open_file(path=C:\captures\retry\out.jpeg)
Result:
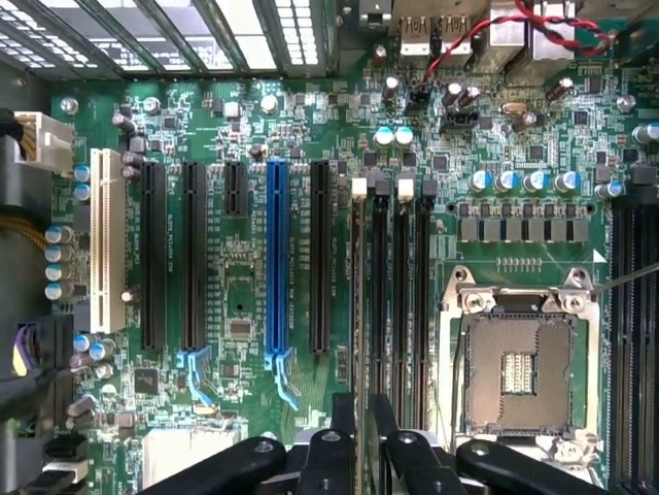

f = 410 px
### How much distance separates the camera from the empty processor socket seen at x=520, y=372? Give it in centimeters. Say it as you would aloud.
Twenty centimetres.

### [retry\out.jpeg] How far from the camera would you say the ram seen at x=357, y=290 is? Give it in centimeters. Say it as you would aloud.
Nineteen centimetres.

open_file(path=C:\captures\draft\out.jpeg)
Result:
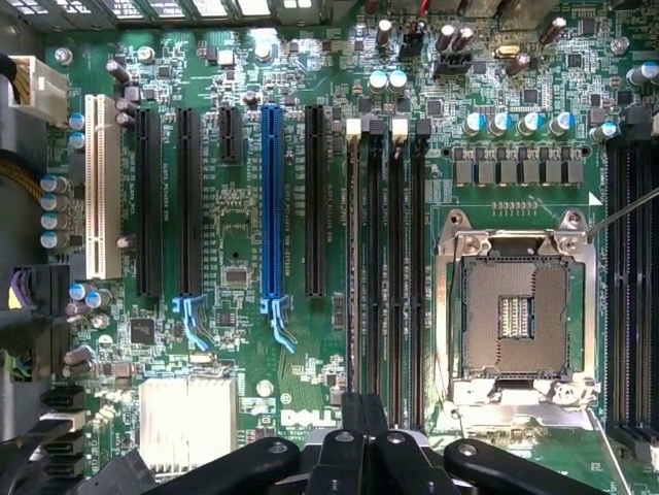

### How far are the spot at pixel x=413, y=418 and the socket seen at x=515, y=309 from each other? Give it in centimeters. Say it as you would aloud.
Seven centimetres.

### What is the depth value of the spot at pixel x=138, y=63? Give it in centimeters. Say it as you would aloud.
Twenty centimetres.

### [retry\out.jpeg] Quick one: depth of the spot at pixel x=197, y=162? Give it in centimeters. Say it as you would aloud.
Nineteen centimetres.

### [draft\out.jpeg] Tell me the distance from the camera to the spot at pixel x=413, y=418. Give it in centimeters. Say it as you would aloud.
Twenty centimetres.

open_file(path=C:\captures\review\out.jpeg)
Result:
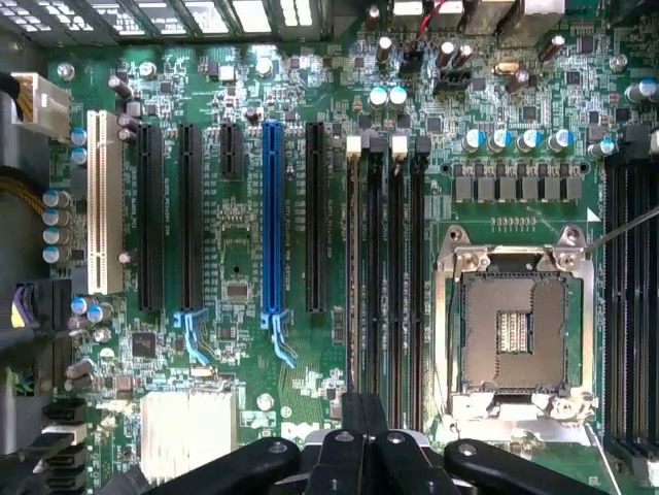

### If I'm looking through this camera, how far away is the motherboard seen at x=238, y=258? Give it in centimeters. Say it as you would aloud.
Twenty centimetres.

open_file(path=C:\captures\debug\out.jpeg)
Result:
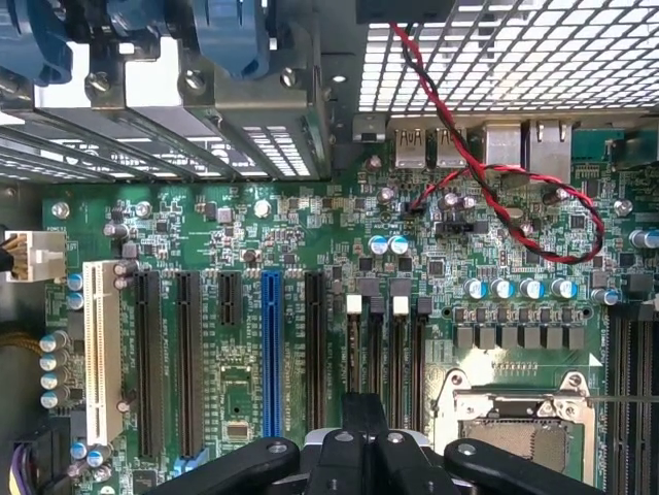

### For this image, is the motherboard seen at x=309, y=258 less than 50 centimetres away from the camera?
Yes.

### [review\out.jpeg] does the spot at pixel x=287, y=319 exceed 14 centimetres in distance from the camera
Yes.

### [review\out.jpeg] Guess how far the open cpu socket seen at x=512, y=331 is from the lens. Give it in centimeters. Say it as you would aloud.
Twenty centimetres.

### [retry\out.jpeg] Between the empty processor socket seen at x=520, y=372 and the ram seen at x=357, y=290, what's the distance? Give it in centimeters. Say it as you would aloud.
Nine centimetres.

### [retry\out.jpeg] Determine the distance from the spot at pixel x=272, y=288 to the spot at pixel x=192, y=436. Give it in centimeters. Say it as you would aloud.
Eight centimetres.

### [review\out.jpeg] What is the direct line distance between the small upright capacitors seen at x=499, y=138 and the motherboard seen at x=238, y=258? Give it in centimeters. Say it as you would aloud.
Fourteen centimetres.

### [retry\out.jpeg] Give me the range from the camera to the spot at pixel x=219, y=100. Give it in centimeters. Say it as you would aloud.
Twenty centimetres.

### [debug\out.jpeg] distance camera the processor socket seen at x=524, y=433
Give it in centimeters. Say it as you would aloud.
Nineteen centimetres.

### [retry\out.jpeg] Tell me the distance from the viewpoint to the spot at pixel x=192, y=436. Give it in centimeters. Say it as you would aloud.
Twenty centimetres.

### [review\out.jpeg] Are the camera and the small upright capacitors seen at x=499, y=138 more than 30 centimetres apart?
No.

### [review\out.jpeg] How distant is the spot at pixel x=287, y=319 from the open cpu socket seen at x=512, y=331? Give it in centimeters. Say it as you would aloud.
Eleven centimetres.

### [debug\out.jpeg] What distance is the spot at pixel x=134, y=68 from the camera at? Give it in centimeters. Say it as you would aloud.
Nine centimetres.

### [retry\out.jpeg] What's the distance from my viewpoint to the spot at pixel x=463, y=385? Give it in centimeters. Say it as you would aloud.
Twenty centimetres.

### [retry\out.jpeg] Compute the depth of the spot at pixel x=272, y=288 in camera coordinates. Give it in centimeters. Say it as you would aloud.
Nineteen centimetres.

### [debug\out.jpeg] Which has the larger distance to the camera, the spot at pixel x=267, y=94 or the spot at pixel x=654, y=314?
The spot at pixel x=654, y=314.

